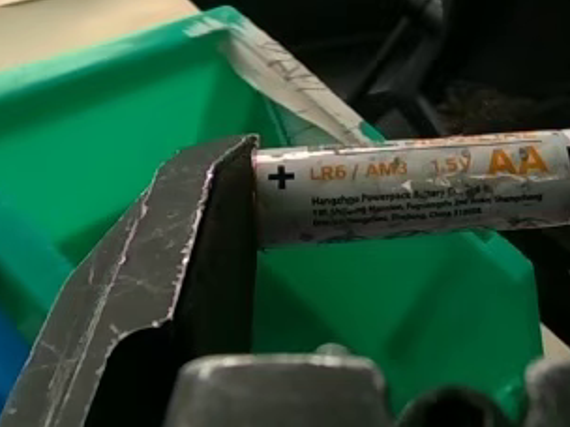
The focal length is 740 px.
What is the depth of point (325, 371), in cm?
6.1
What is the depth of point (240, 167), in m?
0.096
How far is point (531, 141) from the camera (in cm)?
10.4
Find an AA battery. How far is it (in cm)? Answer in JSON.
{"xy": [426, 188], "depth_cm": 10.1}
